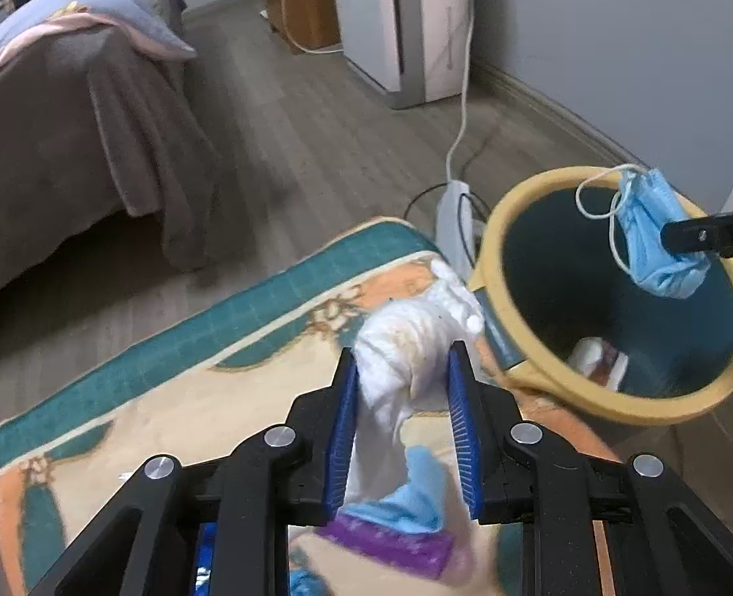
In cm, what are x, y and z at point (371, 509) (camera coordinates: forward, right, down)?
(19.7, 0.0, 11.4)

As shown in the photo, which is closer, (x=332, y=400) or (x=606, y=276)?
(x=332, y=400)

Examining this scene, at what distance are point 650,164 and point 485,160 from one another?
1.128 feet

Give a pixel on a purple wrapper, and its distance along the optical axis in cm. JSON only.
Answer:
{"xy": [400, 545], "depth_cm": 19.2}

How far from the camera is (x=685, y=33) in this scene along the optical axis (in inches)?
15.03

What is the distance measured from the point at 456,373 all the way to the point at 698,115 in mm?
687

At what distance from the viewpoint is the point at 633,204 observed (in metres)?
0.201

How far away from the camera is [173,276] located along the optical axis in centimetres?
69.7

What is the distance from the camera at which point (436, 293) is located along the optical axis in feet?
0.498

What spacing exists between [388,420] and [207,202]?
74.9cm

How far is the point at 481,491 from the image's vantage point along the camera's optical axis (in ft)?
0.215

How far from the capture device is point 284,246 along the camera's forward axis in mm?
704

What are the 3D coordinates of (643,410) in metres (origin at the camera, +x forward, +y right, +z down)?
(0.205, 0.170, 0.075)

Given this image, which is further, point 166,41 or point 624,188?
point 166,41

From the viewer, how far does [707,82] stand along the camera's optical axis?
39.5cm

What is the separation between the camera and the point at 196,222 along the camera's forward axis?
0.707m

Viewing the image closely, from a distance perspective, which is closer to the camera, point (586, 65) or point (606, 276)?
point (606, 276)

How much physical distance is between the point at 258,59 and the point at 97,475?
1537mm
